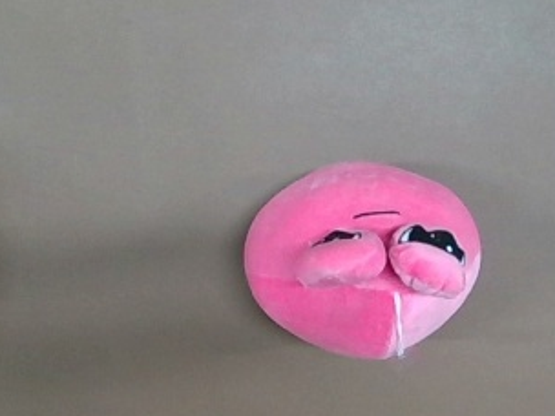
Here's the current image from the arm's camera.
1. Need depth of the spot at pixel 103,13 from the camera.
0.629 metres.
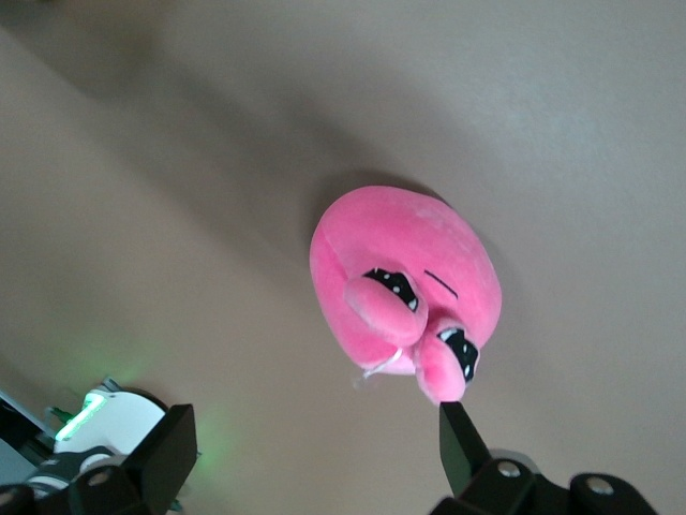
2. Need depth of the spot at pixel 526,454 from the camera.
0.492 metres.
